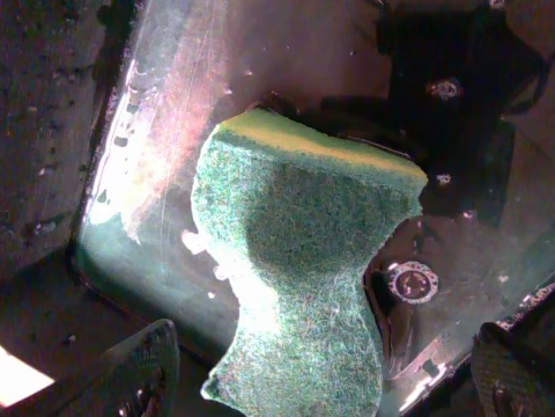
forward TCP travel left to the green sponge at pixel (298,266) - 0.023 m.
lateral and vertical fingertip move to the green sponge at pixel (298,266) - 0.007 m to the left, 0.007 m up.
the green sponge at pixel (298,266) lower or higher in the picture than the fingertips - Higher.
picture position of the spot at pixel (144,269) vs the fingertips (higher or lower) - Higher.
